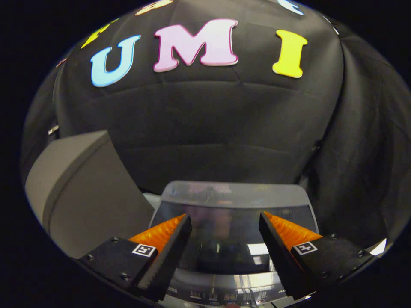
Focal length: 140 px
Please report the distance between the lens and the point at (339, 171). Report lengths in inches. A rough figure will do.

20

From the camera, how far is the point at (286, 101) in inches? A rough figure will do.

21

What's the depth to the point at (203, 213) in inches? A rough figure will do.

11

Work out how far the point at (339, 171) is from the point at (337, 147). Report lengths in inches. A rough figure will do.

6

Let me check the distance from the point at (286, 101) to the point at (307, 252). Report lengths in inches. A rough figure will do.

26

